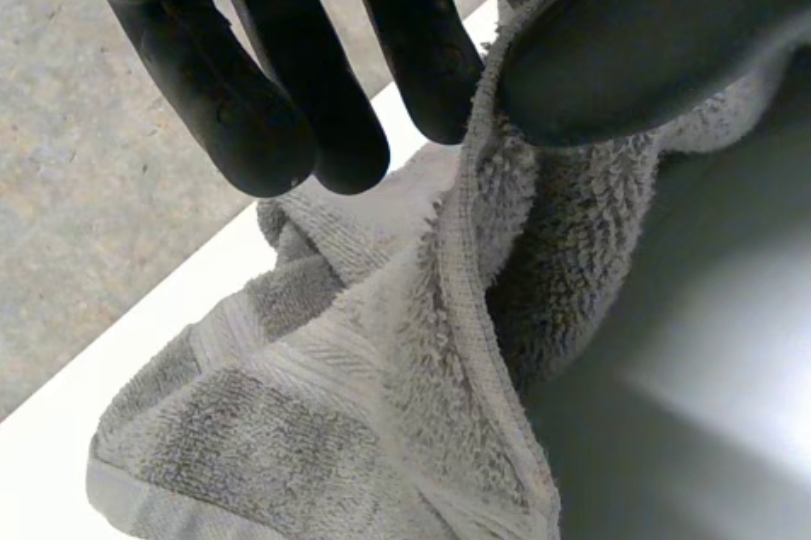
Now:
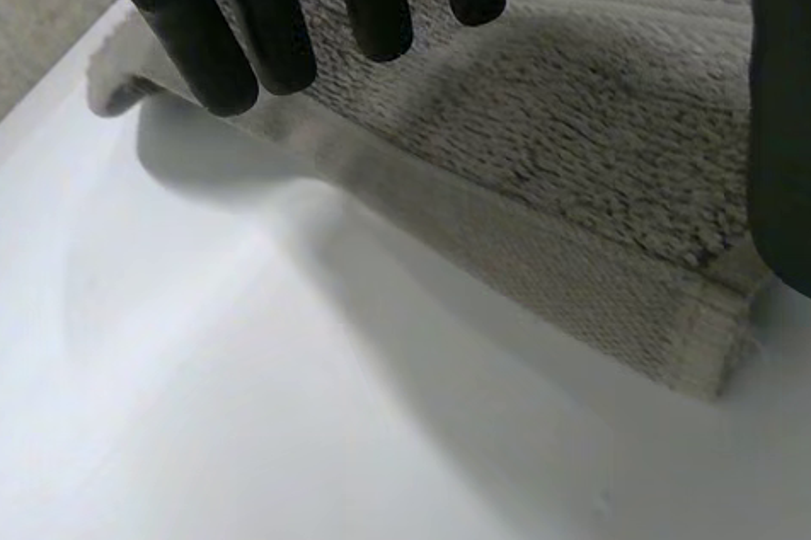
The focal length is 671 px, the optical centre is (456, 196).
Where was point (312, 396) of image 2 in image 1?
out of view
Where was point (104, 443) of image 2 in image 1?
out of view
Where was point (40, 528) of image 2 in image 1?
out of view
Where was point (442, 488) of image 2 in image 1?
out of view
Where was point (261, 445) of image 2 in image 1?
out of view
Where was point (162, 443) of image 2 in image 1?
out of view
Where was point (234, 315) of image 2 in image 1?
out of view
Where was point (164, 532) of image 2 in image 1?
out of view
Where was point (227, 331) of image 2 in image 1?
out of view
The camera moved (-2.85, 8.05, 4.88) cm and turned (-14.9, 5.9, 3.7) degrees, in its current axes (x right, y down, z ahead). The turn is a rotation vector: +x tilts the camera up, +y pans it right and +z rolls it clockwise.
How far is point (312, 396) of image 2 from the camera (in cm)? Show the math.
Same point in image 1: out of view, so can't triangulate
Depth ~ 22.3 cm
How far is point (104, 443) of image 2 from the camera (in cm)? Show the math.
Same point in image 1: out of view, so can't triangulate
Depth ~ 24.6 cm
